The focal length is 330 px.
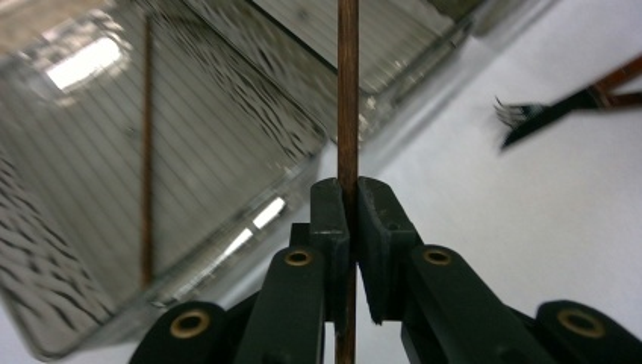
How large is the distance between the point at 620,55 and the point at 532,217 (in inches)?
7.77

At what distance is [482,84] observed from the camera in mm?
283

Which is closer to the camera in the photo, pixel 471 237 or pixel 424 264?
pixel 424 264

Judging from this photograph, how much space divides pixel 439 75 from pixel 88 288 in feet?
0.991

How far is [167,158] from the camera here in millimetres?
241

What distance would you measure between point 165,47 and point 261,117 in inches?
4.65

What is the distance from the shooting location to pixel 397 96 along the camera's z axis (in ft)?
0.716

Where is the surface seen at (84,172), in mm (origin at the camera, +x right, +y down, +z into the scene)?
(-170, -7, 234)

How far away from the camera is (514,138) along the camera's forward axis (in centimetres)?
25.7

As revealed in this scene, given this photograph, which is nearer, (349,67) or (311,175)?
(349,67)

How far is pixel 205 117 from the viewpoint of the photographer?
0.835ft

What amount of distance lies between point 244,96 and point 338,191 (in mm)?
169

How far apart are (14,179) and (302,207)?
0.192 m

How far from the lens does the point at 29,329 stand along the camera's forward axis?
0.132 meters

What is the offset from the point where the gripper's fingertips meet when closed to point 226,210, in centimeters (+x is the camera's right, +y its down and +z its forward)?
(-7.6, 1.2, 11.6)

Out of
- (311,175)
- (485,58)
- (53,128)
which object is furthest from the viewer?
(485,58)

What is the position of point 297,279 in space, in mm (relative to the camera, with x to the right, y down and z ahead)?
(-4, 18, 62)

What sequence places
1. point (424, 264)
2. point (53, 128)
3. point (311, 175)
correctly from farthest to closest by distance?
1. point (53, 128)
2. point (311, 175)
3. point (424, 264)

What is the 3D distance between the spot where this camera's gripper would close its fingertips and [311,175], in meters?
0.075

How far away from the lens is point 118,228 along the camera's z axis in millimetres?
220

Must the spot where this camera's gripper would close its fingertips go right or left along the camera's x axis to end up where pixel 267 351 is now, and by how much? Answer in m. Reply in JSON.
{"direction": "left", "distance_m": 0.017}

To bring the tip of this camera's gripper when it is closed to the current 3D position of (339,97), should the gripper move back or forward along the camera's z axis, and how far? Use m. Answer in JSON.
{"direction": "back", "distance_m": 0.027}

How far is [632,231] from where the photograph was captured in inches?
9.41

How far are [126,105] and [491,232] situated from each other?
0.955 feet

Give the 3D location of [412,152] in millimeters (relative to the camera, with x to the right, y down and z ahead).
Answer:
(71, -23, 256)

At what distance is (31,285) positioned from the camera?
0.152m

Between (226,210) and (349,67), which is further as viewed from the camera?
(226,210)
